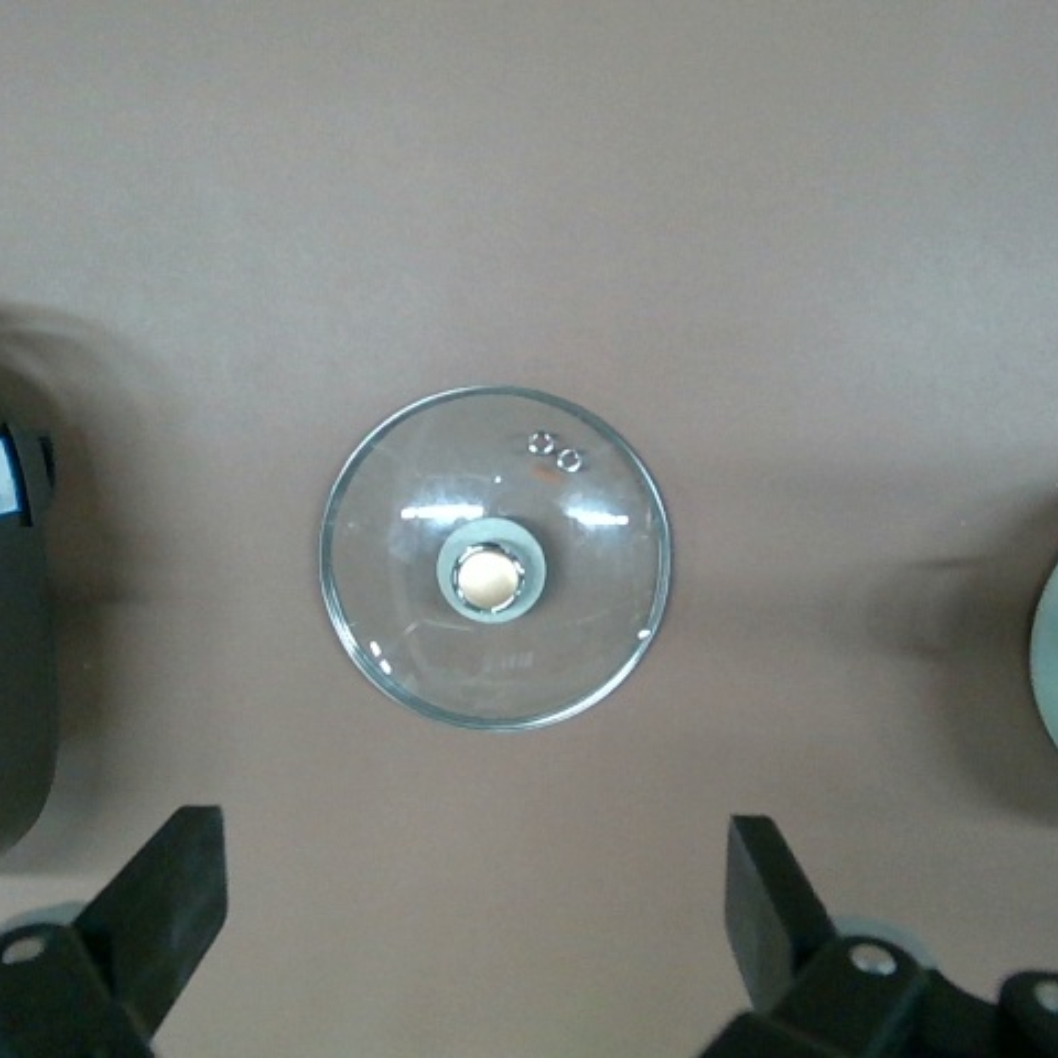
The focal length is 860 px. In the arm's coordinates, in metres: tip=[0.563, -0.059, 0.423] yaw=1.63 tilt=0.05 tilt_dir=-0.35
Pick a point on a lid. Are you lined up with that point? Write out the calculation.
Lid: pixel (494, 556)
Spot straight below the gripper: (528, 552)
Gap right in the image ≈ -0.021 m
Gap up in the image ≈ 0.001 m
Image right, in the arm's axes = (cos(yaw), sin(yaw)) = (cos(1.63), sin(1.63)) = (-0.059, 0.998)
Image up, in the arm's axes = (-sin(yaw), cos(yaw)) = (-0.998, -0.059)
Move = gap right * image right + gap up * image up = -0.021 * (-0.059, 0.998) + 0.001 * (-0.998, -0.059) = (0.000, -0.021) m
Goal = tip + move = (0.563, -0.059) + (0.000, -0.021) = (0.563, -0.080) m
Length of the move = sqrt(0.000^2 + (-0.021)^2) = 0.021 m
Lined up (within 0.02 m)? 0.021 >= 0.02, so no
